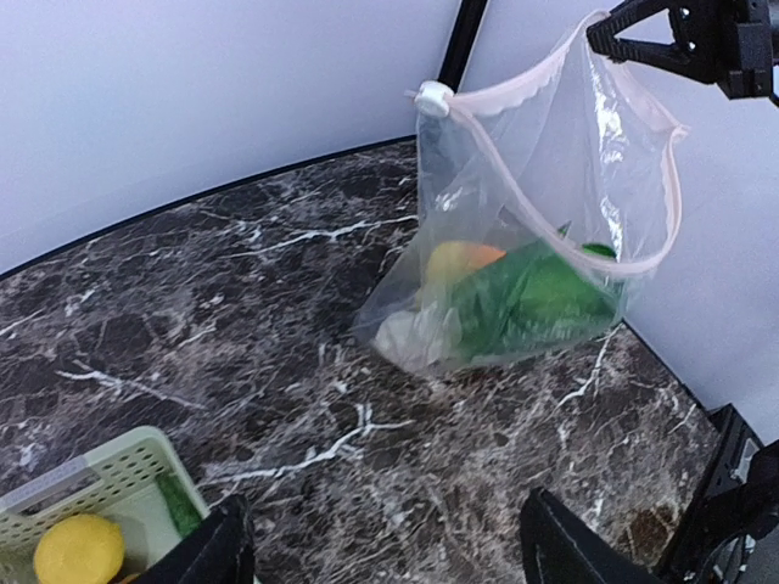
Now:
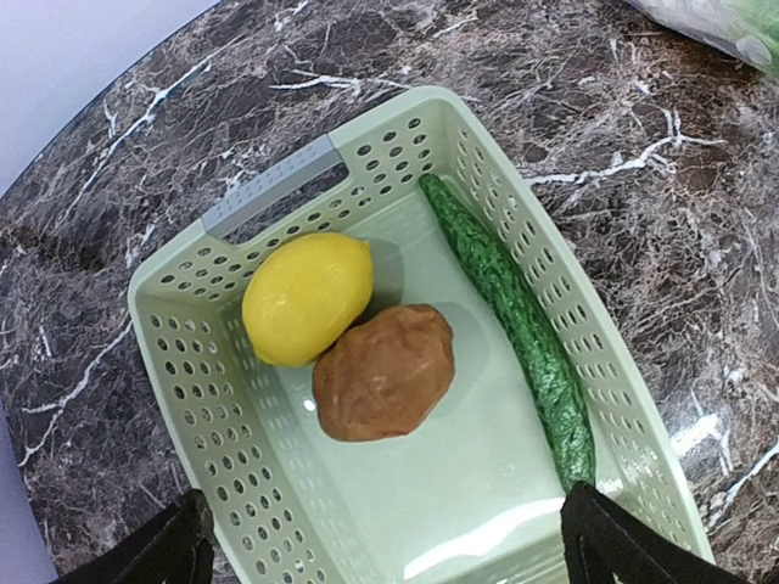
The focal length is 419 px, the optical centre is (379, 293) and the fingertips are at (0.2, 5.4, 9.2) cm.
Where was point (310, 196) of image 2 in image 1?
[76, 490]
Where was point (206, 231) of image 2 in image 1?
[5, 509]
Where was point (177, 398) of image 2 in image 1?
out of view
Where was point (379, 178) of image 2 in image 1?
[123, 479]
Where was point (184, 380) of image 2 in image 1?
out of view
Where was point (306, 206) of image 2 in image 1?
[74, 495]
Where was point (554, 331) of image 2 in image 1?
out of view
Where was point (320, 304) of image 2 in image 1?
[85, 569]
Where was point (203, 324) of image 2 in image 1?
[7, 565]
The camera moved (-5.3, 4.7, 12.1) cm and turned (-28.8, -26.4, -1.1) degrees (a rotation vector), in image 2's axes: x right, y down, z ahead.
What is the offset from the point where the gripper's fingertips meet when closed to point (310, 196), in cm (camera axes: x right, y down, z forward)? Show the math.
Match in image 1: (76, 490)
Lens distortion: too large to triangulate
Depth ≈ 22.3 cm
Right of the camera = (x − centre x) × depth / focal length = (310 − 379) × 22.3 / 419 = -3.7 cm
Down from the camera = (y − centre y) × depth / focal length = (196 − 293) × 22.3 / 419 = -5.2 cm
Offset = (right, down, depth) − fingertips = (-3.7, -5.2, 22.3) − (0.2, 5.4, 9.2) = (-3.9, -10.6, 13.1) cm
Between the fingers? no
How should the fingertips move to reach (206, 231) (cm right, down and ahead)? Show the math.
Match in image 1: (5, 509)
Lens distortion: too large to triangulate
Depth ≈ 20.4 cm
Right of the camera ≈ -9.0 cm
Down from the camera ≈ -3.2 cm
Offset = (right, down, depth) − fingertips = (-9.0, -3.2, 20.4) − (0.2, 5.4, 9.2) = (-9.2, -8.6, 11.2) cm
Between the fingers? no
